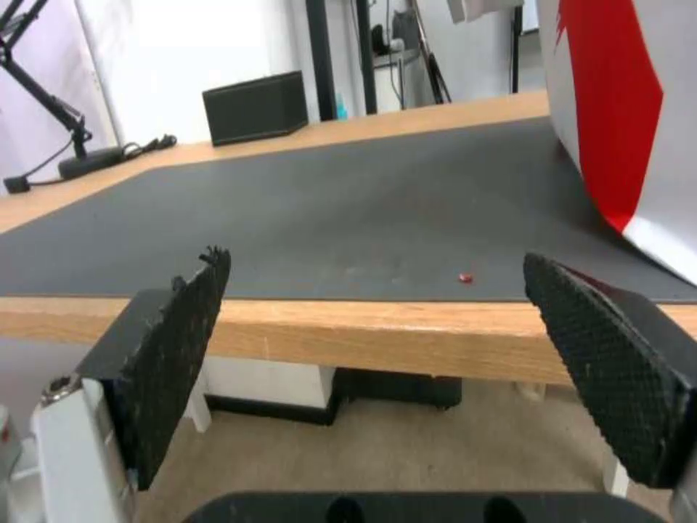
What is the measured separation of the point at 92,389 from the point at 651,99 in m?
0.269

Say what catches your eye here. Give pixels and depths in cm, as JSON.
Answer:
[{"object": "tiny red scrap", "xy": [466, 277], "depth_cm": 25.0}]

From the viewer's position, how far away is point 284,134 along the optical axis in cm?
80.8

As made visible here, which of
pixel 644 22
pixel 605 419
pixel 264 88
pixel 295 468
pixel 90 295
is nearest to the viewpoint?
pixel 605 419

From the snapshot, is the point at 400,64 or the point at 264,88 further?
the point at 400,64

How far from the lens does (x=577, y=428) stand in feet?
3.420

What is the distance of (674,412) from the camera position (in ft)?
0.232

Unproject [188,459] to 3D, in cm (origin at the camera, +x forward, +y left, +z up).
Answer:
(122.0, 56.2, -52.3)

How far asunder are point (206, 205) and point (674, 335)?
1.573 feet

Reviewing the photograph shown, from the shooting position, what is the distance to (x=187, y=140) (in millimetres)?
1031

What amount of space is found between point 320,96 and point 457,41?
2256 mm

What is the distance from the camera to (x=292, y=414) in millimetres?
1253

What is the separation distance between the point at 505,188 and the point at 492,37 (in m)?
2.895

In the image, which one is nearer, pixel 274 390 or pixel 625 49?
pixel 625 49

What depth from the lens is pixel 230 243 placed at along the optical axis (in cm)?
35.5

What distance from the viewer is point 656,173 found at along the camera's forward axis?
0.207 meters

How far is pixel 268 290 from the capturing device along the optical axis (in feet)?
0.924

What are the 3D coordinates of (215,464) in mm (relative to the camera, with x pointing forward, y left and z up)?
(1183, 454, -519)
